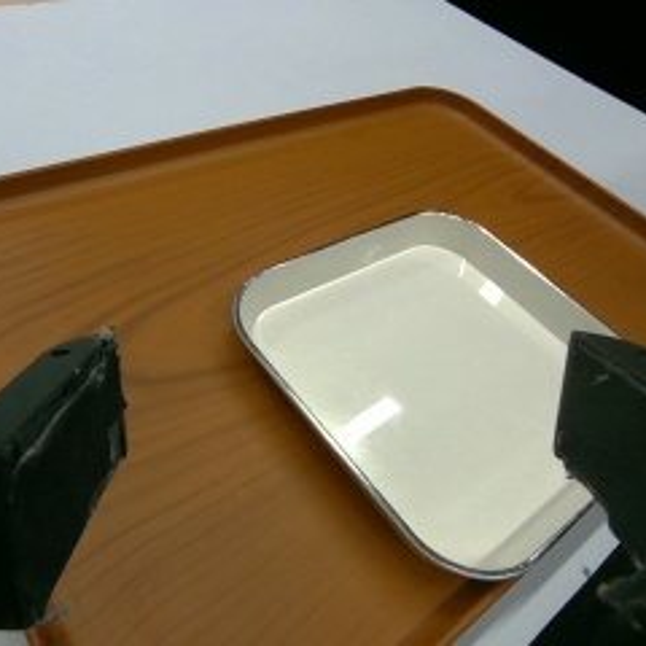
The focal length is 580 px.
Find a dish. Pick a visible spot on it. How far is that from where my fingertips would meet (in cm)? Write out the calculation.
Where the fingertips would meet: at (349, 356), depth: about 11.2 cm
Dish: at (413, 386), depth: about 24.5 cm
Ahead = object depth - fingertip depth = 24.5 - 11.2 = 13.3 cm
Right of the fingertips: about 4.0 cm
Down from the fingertips: about 2.0 cm
Distance = sqrt(ahead^2 + right^2 + down^2) = sqrt(13.3^2 + 4.0^2 + 2.0^2) = 14.0 cm
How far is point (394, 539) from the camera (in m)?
0.199
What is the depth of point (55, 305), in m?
0.238
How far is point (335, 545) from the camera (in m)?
0.194
